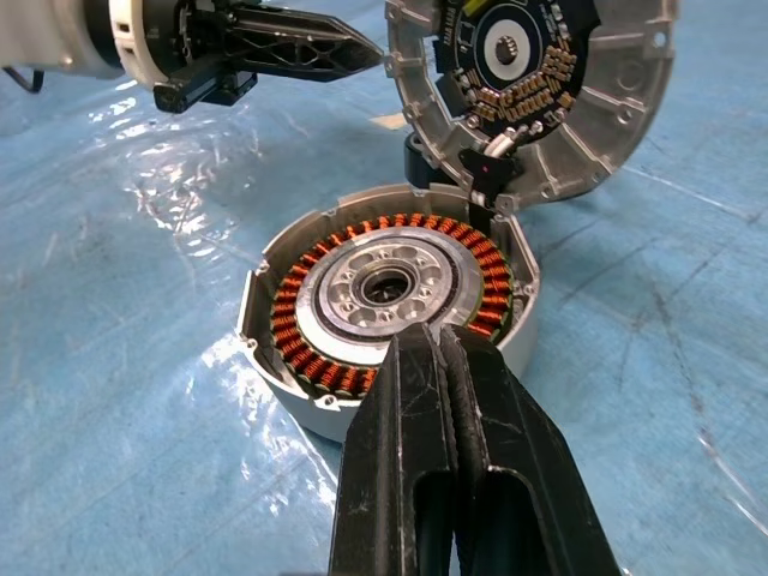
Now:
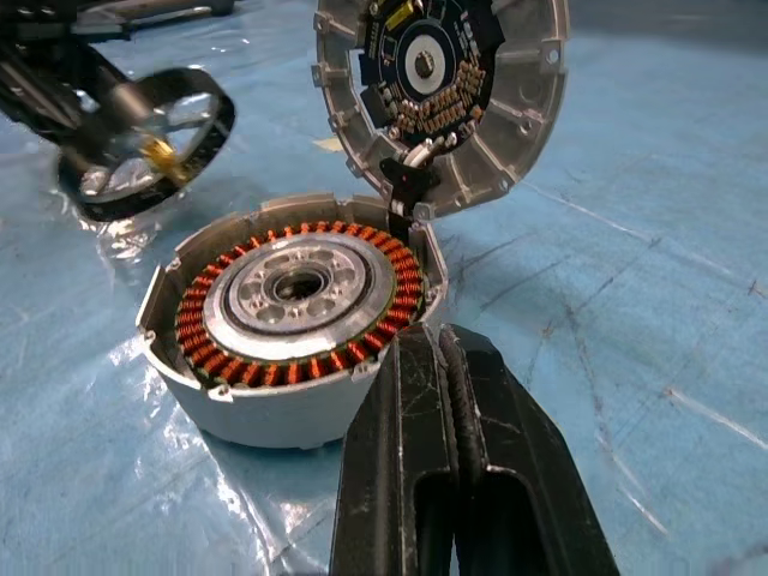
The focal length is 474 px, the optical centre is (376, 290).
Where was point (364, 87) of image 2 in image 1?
[439, 74]
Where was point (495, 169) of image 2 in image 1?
[586, 160]
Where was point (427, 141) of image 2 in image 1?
[510, 129]
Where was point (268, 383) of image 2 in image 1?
[367, 389]
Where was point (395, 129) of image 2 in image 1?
[474, 117]
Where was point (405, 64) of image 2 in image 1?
[484, 50]
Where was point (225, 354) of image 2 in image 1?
[322, 359]
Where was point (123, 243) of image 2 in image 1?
[198, 240]
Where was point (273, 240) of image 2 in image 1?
[353, 237]
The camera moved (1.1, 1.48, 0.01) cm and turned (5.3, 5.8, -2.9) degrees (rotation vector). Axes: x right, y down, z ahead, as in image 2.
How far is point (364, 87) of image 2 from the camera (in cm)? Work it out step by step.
Match in image 1: (439, 74)
Lens distortion: small
With the camera's turn undone = (439, 74) rotated by (-5.3, -5.8, 2.9) degrees = (399, 129)
Parallax in y = 129 - 87 = 42 px
Pixels from centre = 129 - 290 = -161 px
Depth = (focal length * move down - pixels from centre * move ahead) / parallax = (474 * 1.48 - (-161) * 0.01) / 42 = (701.52 - (-1.61)) / 42 = 703.13 / 42 = 16.7 cm
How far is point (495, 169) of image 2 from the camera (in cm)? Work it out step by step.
Match in image 1: (586, 160)
Lens distortion: small
With the camera's turn undone = (586, 160) rotated by (-5.3, -5.8, 2.9) degrees = (532, 219)
Parallax in y = 219 - 169 = 50 px
Pixels from centre = 219 - 290 = -71 px
Depth = (focal length * move down - pixels from centre * move ahead) / parallax = (474 * 1.48 - (-71) * 0.01) / 50 = (701.52 - (-0.71)) / 50 = 702.23 / 50 = 14.0 cm
